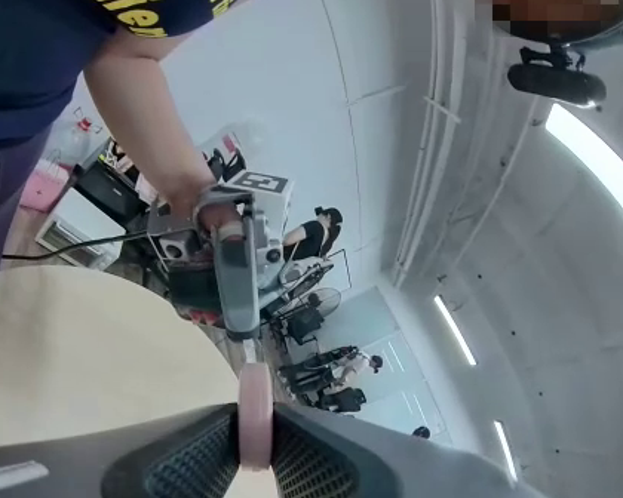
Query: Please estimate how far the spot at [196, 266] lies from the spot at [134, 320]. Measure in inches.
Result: About 14.5in apart.
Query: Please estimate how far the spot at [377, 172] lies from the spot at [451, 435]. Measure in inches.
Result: About 182.4in apart.
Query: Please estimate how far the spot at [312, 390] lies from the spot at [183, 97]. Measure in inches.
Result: About 168.9in apart.
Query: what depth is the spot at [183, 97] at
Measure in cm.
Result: Around 123.7cm.
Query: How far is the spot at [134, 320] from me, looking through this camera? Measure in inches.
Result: Close to 15.3in.
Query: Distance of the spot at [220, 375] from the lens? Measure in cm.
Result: Estimated at 60.4cm.
